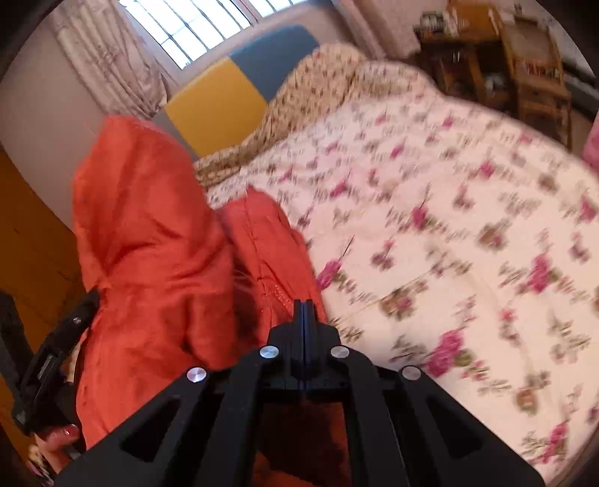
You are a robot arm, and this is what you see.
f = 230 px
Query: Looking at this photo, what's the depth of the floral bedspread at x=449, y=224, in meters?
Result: The floral bedspread at x=449, y=224 sits about 0.165m away.
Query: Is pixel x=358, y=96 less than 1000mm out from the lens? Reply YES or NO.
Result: YES.
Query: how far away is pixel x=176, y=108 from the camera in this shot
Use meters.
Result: Looks like 0.775m.
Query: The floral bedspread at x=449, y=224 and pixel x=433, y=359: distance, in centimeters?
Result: Around 11.2cm.
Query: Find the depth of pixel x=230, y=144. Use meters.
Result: It's roughly 0.877m from the lens.
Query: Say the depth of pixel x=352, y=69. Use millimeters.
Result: Maybe 691mm.
